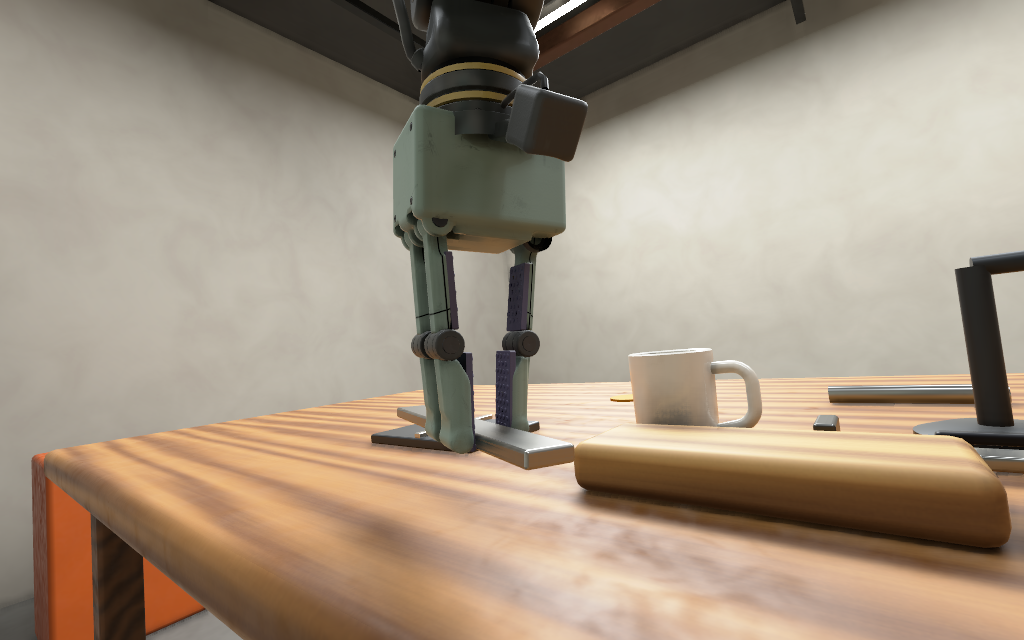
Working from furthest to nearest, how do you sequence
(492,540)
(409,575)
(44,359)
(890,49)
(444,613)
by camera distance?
(890,49) → (44,359) → (492,540) → (409,575) → (444,613)

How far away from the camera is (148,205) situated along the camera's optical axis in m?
2.576

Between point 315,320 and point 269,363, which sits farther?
point 315,320

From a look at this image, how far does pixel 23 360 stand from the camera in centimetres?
213.3

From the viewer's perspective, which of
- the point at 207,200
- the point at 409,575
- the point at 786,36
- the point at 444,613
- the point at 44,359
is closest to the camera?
the point at 444,613

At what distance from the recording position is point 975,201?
2.783m

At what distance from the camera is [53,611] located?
1.501m

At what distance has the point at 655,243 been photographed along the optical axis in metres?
4.045

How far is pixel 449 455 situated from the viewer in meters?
0.475

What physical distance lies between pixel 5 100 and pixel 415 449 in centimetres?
312.4

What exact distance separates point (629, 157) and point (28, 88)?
13.262 feet

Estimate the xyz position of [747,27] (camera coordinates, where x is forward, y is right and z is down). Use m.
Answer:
(3.570, 1.876, -2.330)

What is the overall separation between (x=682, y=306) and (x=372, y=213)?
9.093 ft

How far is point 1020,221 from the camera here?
2667 mm

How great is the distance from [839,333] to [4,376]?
484.3cm

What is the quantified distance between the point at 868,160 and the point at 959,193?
544mm

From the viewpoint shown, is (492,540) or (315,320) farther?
(315,320)

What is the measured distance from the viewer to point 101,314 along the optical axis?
236.8cm

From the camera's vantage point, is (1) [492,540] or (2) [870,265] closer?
(1) [492,540]

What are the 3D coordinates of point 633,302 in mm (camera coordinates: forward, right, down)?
(4178, 1133, -163)

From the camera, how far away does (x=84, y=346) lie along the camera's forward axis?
2.303 metres

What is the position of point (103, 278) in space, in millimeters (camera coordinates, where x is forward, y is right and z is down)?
(2389, -2179, -221)

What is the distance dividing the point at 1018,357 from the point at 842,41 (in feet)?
7.757
